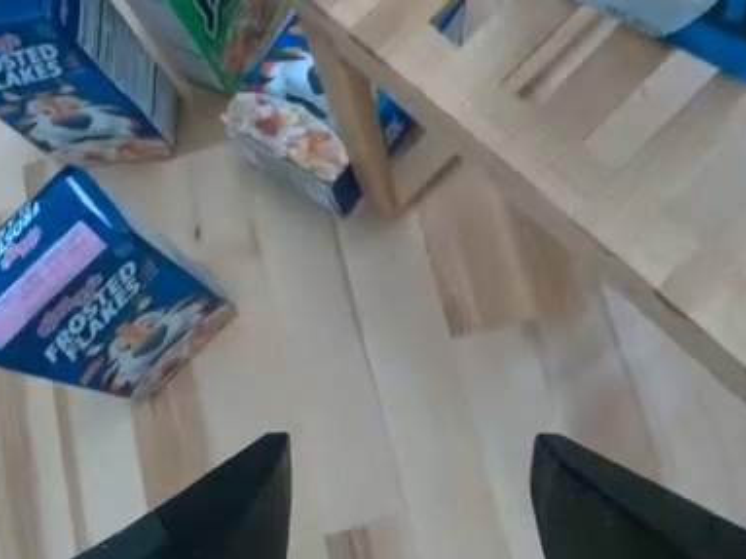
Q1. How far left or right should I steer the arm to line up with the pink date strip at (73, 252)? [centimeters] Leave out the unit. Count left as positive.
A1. 11.0

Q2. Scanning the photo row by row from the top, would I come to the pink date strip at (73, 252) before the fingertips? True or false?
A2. true

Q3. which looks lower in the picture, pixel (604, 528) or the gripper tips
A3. pixel (604, 528)

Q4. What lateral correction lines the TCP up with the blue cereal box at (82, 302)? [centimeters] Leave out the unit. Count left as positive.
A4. 11.5

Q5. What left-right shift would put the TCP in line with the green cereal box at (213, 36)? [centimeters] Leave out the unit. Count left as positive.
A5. 8.1

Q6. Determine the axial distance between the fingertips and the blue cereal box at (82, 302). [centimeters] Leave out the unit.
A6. 13.7

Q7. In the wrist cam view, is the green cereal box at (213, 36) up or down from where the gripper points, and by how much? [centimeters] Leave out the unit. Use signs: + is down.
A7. -9.4

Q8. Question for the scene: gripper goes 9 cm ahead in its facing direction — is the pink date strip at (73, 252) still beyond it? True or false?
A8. true

